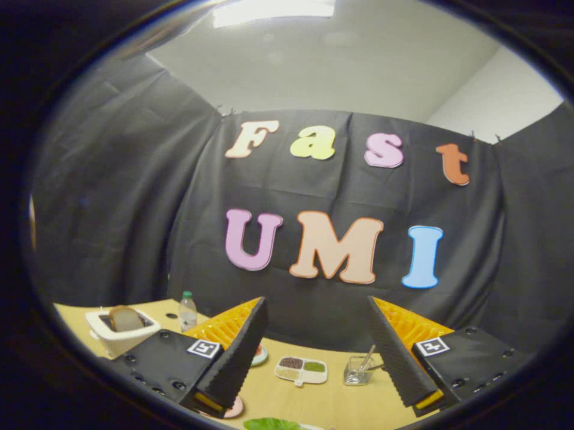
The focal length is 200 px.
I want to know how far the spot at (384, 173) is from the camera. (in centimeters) Around 64.4 centimeters.
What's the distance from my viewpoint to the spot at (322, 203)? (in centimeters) Looks like 70.5 centimeters.
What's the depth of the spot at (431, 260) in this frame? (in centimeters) I'd estimate 51.4 centimeters.
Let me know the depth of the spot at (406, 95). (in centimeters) Approximately 103.1 centimeters.
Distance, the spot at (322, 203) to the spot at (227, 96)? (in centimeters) Close to 146.7 centimeters.
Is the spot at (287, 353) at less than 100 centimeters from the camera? yes
